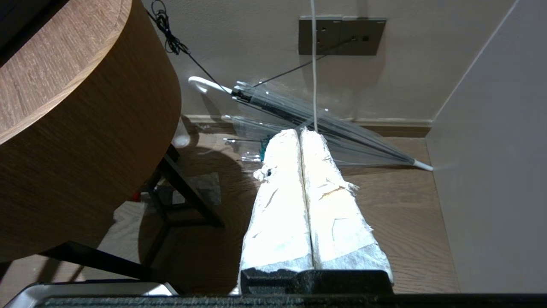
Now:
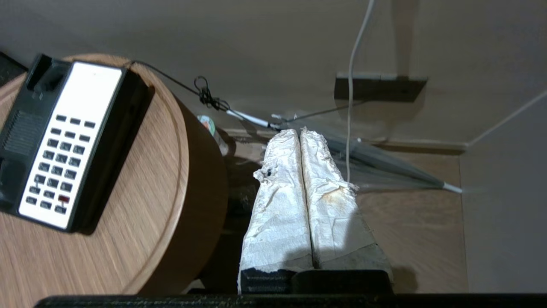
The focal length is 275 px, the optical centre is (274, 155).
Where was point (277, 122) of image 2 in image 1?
[241, 90]
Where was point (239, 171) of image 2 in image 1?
[200, 161]
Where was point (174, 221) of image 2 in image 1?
[99, 52]
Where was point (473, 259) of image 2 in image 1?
[454, 231]
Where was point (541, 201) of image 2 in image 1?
[510, 130]
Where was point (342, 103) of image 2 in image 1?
[306, 59]
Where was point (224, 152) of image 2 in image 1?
[185, 143]
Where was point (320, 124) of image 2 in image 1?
[287, 94]
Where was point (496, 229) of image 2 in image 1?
[472, 186]
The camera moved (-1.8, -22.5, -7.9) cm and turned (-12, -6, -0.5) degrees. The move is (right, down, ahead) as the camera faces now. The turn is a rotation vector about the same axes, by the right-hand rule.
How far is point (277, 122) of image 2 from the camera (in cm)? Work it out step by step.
Same point in image 1: (241, 90)
Lens distortion: small
Without the rotation = (241, 90) rotated by (12, 6, 0.5) degrees = (270, 26)
Parallax in y = 26 - 122 = -96 px
Pixels from centre = 26 - 155 = -129 px
Depth = (focal length * move down - pixels from centre * move ahead) / parallax = (275 * (-22.5) - (-129) * (-7.9)) / (-96) = (-6187.5 - 1019.1) / (-96) = -7206.6 / (-96) = 75.1 cm
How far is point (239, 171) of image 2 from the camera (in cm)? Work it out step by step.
Same point in image 1: (200, 161)
Lens distortion: small
Without the rotation = (200, 161) rotated by (12, 6, 0.5) degrees = (229, 103)
Parallax in y = 103 - 171 = -68 px
Pixels from centre = 103 - 155 = -52 px
Depth = (focal length * move down - pixels from centre * move ahead) / parallax = (275 * (-22.5) - (-52) * (-7.9)) / (-68) = (-6187.5 - 410.8) / (-68) = -6598.3 / (-68) = 97.0 cm
